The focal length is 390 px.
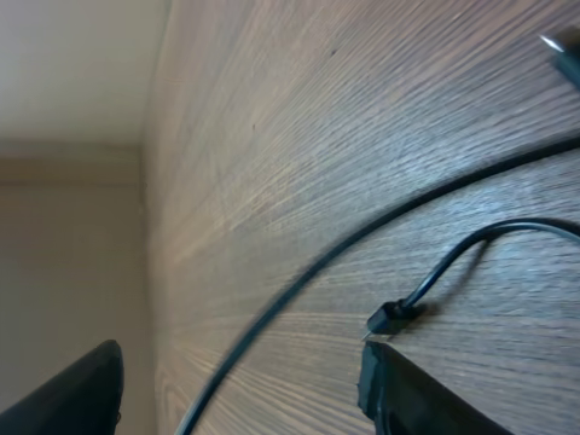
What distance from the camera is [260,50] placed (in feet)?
0.950

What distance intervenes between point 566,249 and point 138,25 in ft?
2.162

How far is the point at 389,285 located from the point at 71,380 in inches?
5.47

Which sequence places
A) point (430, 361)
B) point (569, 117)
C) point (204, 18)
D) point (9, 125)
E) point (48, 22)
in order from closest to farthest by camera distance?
point (569, 117), point (430, 361), point (204, 18), point (48, 22), point (9, 125)

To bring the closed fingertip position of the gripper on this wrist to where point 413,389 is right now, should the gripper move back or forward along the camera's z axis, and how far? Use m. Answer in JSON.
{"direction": "back", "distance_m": 0.022}

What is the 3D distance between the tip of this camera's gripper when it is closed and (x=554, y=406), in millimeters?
91

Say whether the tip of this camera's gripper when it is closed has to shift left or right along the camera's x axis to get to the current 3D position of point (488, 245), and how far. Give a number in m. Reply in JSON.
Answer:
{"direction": "right", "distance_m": 0.075}

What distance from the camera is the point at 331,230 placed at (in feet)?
0.708

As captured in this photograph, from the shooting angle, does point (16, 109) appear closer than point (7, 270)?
Yes

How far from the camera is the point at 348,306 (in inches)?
8.07

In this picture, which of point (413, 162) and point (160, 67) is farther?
point (160, 67)

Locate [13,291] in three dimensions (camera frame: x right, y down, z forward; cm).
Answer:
(-62.0, 16.8, 81.5)

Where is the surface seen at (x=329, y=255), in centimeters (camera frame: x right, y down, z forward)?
(2.1, 2.1, 21.9)

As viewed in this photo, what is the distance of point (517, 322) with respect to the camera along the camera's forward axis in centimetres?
12.8

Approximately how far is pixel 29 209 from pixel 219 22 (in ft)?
2.463

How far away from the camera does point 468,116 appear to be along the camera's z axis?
0.141 m

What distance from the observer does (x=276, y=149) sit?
273mm

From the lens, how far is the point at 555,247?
11.8cm

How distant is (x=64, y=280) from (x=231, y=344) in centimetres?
67.2

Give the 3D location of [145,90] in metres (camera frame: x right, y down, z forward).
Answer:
(-0.291, -0.257, 0.761)

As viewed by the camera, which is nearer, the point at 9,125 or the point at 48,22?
the point at 48,22

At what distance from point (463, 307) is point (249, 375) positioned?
0.772ft

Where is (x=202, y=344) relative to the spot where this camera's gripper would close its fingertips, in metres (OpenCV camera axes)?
(-0.098, 0.123, 0.380)

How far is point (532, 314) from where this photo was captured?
0.408 ft

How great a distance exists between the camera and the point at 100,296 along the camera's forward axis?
0.878 m

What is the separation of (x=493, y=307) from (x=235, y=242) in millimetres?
247

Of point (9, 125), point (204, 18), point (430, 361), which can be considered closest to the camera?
point (430, 361)
